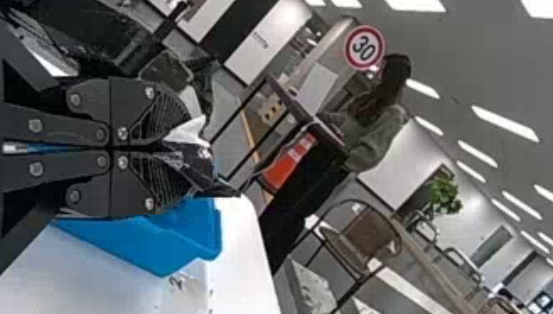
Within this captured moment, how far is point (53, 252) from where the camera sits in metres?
0.371

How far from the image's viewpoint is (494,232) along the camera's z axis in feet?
24.910

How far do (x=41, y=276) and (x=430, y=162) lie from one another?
752.0 centimetres

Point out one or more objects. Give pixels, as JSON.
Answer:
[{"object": "black package", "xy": [206, 178]}]

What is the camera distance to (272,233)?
2145 millimetres

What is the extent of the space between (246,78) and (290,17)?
4.691ft

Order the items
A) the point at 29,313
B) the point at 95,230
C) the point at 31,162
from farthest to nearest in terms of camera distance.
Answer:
the point at 95,230 → the point at 29,313 → the point at 31,162

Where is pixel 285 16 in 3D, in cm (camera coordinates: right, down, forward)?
(18.5, -268.7, 689.5)

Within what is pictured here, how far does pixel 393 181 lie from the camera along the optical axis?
6.979 m

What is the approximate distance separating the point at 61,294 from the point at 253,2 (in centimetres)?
704.3

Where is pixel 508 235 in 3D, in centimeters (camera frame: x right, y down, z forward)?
(505.4, 171.8, 758.1)

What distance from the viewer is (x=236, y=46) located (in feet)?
22.476

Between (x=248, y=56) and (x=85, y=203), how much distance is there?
7080 millimetres

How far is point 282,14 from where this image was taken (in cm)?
686.5

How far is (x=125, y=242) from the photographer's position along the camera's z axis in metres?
0.410

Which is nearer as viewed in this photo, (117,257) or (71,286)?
(71,286)

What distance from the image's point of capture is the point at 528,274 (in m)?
7.493

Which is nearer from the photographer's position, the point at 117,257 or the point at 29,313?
the point at 29,313
